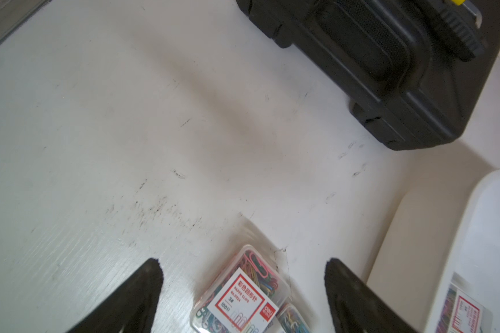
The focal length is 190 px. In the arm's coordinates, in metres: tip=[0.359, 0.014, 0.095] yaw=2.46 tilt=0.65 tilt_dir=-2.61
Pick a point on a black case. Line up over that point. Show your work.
Black case: at (386, 63)
Spot straight below the gripper: (221, 232)
Offset right in the image ~ 0.143 m
Offset up in the image ~ 0.144 m
Image right, in the arm's axes = (cos(yaw), sin(yaw)) = (cos(2.46), sin(2.46)) = (-0.777, 0.630)
Image up, in the arm's axes = (-sin(yaw), cos(yaw)) = (-0.630, -0.777)
Move = offset right * image right + offset up * image up = 0.143 * (-0.777, 0.630) + 0.144 * (-0.630, -0.777) = (-0.202, -0.022) m
Goal = tip + move = (0.359, 0.014) + (-0.202, -0.022) = (0.157, -0.008) m
Length of the move = sqrt((-0.202)**2 + (-0.022)**2) = 0.203 m
Lined up to begin with (within 0.02 m)? 0.203 >= 0.02, so no
